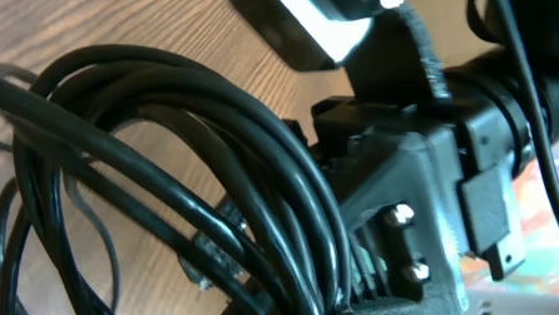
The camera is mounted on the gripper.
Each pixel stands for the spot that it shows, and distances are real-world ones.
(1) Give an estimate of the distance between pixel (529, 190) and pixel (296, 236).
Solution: Close to 1.027 m.
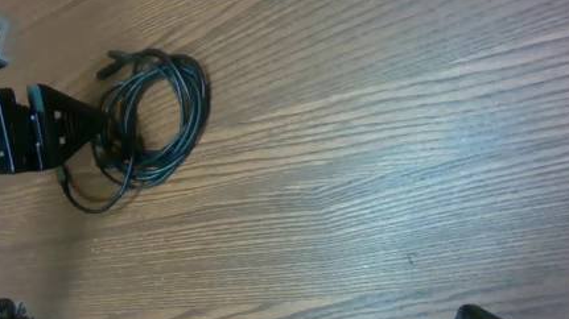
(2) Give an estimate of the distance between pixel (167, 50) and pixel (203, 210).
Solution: Close to 0.175 m.
